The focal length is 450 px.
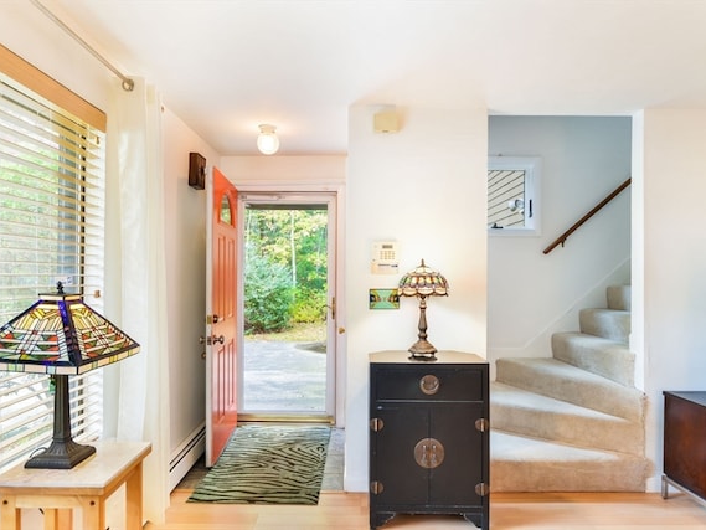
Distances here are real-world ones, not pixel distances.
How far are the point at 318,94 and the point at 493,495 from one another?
253cm

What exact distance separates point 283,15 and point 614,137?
10.6 ft

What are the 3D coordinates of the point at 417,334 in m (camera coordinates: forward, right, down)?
(2.69, 0.38, 0.42)

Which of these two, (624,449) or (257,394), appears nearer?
(624,449)

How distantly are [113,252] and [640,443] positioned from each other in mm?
3130

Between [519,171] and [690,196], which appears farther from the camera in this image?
[519,171]

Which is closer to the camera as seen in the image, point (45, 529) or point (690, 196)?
point (45, 529)

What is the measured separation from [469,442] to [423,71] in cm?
188

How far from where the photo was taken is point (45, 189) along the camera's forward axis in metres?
1.75

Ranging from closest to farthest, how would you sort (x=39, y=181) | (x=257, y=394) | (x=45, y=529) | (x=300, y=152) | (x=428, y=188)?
(x=45, y=529)
(x=39, y=181)
(x=428, y=188)
(x=300, y=152)
(x=257, y=394)

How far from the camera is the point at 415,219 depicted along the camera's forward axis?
8.89ft

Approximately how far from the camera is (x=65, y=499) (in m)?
1.34

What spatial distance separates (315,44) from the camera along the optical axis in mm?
1948

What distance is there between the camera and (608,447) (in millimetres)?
2783

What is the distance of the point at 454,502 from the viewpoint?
227 centimetres

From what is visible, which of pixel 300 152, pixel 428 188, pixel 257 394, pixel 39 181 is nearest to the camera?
pixel 39 181

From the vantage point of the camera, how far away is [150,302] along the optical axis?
2.03 meters

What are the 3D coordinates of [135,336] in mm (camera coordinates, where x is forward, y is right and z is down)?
(1993, -991, 328)

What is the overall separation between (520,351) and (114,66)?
3437mm

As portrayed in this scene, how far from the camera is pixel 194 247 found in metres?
3.24

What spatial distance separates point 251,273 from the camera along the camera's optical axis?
4301mm

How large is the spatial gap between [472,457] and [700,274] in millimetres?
1836

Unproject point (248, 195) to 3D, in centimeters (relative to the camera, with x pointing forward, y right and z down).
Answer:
(394, -93, -62)
